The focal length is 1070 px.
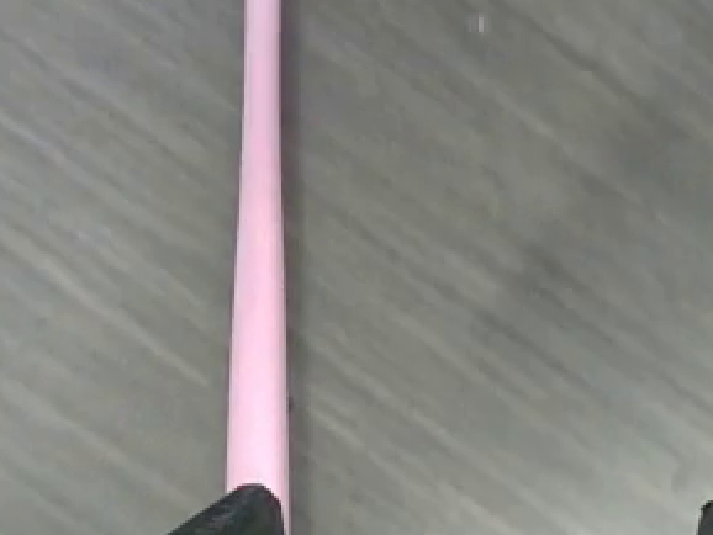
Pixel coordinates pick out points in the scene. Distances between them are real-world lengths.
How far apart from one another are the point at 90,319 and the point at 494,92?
0.092 metres

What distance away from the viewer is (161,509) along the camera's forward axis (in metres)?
0.228

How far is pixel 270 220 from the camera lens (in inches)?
8.24

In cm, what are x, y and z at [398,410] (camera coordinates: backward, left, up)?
(-21.4, -0.9, -2.9)

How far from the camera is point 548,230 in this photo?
201mm

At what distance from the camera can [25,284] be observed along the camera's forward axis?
0.222 meters

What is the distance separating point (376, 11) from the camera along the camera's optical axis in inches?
7.85

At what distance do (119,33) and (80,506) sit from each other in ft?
0.318

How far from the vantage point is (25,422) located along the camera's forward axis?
0.229m

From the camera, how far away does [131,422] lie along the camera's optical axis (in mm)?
224

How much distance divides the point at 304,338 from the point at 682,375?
0.245 feet

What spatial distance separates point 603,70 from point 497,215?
0.107 ft

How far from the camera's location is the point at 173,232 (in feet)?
0.705

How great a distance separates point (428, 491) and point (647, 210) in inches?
2.83

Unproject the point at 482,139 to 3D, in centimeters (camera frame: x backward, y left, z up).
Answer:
(-20.0, -2.4, 2.3)

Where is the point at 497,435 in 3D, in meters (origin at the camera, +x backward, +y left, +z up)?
(-0.211, -0.029, -0.034)

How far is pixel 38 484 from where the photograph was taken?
0.759 ft
